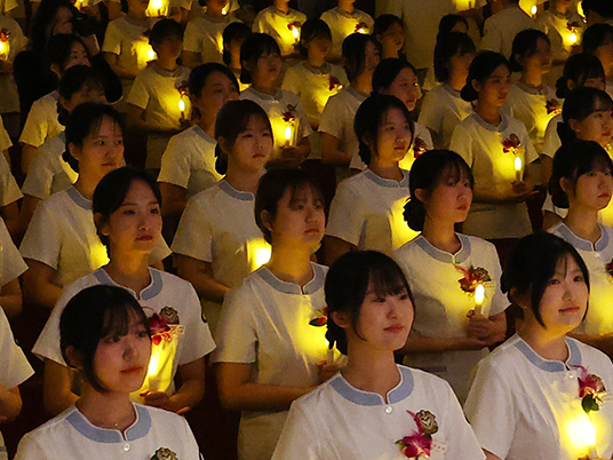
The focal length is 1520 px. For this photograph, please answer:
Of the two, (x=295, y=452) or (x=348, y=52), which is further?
(x=348, y=52)

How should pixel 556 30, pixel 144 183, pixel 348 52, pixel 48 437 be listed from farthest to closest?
pixel 556 30, pixel 348 52, pixel 144 183, pixel 48 437

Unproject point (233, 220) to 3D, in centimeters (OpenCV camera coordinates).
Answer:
(-22, -3, 465)

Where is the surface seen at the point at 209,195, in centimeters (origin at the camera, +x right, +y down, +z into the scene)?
(-30, -11, 470)

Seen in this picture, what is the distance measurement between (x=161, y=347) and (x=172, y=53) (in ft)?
10.8

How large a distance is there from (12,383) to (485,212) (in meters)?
2.72

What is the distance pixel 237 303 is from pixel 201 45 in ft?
13.8

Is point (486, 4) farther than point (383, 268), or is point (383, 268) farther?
point (486, 4)

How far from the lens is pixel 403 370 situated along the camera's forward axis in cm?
307

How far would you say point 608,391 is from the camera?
3.29 meters

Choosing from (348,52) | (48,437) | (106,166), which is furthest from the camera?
(348,52)

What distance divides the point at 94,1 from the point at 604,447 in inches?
238

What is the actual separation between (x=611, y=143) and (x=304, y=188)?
2.52 meters

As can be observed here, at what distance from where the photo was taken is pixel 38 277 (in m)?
4.56

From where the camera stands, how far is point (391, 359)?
3.06 meters

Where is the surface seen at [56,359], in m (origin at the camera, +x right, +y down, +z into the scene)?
(-0.59, 0.31, 3.60)

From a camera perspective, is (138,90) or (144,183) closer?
(144,183)

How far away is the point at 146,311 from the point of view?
3.82 metres

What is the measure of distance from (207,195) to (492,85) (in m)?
1.67

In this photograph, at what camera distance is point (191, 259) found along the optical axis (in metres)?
4.64

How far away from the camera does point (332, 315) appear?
3124mm

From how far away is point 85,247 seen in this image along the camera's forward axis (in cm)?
455

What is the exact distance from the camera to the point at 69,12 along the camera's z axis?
690 centimetres
